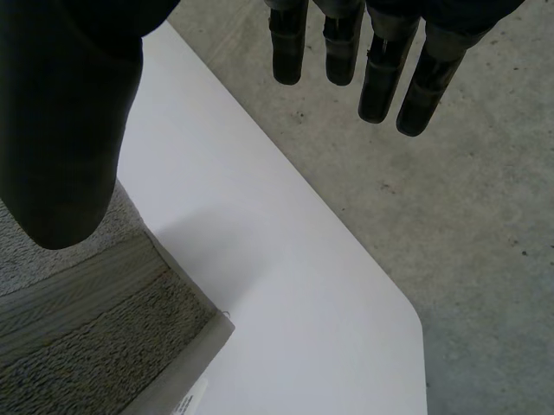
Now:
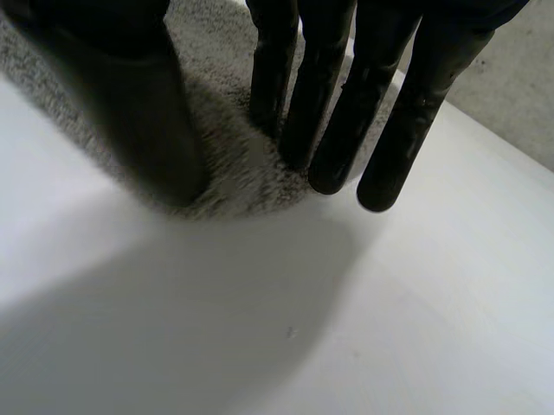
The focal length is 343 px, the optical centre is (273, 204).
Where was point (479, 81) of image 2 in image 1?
[297, 130]
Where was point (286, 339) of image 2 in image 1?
out of view
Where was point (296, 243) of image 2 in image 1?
out of view
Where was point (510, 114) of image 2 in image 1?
[316, 164]
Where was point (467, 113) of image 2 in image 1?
[286, 155]
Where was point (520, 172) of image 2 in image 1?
[295, 221]
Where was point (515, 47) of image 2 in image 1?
[325, 109]
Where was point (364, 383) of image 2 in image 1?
out of view
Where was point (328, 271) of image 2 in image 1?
out of view
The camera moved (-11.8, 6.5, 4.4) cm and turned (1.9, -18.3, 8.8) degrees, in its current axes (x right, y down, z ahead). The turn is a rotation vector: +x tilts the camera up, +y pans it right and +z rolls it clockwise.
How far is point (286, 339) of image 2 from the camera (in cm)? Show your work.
In image 1: out of view, so can't triangulate
Depth ≈ 11.1 cm
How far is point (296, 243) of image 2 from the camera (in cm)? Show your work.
In image 1: out of view, so can't triangulate
Depth ≈ 14.5 cm
